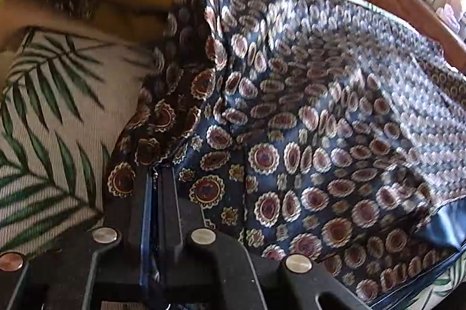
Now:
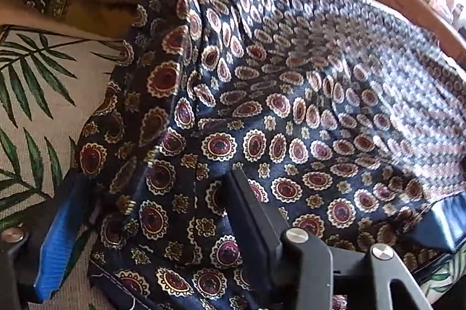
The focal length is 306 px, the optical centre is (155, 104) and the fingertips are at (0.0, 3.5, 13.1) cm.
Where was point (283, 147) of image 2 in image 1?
[310, 158]
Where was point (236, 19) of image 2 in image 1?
[263, 33]
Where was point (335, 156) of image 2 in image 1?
[354, 162]
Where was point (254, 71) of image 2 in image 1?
[279, 83]
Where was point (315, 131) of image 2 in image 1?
[333, 140]
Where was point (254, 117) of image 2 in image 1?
[291, 129]
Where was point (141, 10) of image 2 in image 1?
[172, 20]
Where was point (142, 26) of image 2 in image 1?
[172, 36]
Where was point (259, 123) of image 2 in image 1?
[294, 136]
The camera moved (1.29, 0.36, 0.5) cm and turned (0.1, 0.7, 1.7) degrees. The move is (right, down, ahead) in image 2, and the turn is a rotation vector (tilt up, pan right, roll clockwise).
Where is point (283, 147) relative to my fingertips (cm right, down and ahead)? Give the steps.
Match in image 1: (310, 158)
Lens distortion: too large to triangulate
Depth: about 14.1 cm
Right of the camera: about 6.4 cm
Down from the camera: about 2.2 cm
Offset = (right, down, depth) - fingertips = (6.4, 2.2, 14.1) - (0.0, 3.5, 13.1) = (6.4, -1.3, 1.0) cm
Would the fingertips close on that exact spot? no
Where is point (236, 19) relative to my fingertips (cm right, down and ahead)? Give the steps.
Match in image 1: (263, 33)
Lens distortion: too large to triangulate
Depth: about 19.9 cm
Right of the camera: about 5.6 cm
Down from the camera: about -5.8 cm
Offset = (right, down, depth) - fingertips = (5.6, -5.8, 19.9) - (0.0, 3.5, 13.1) = (5.6, -9.3, 6.8) cm
Would the fingertips close on that exact spot? no
